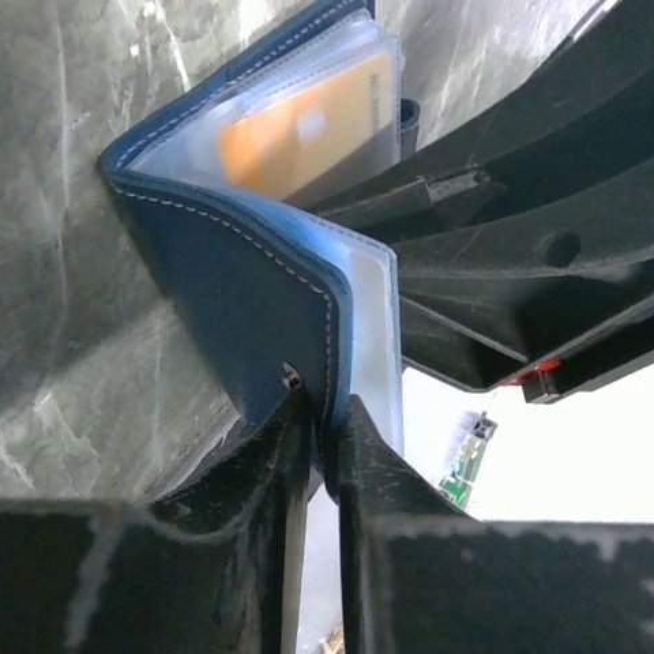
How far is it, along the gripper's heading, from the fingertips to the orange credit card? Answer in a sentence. Along the tool axis, the orange credit card sits beyond the tool tip by 5.7 centimetres.
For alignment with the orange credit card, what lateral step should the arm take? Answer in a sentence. The left-right offset of the orange credit card with respect to the end effector is 0.7 centimetres left.
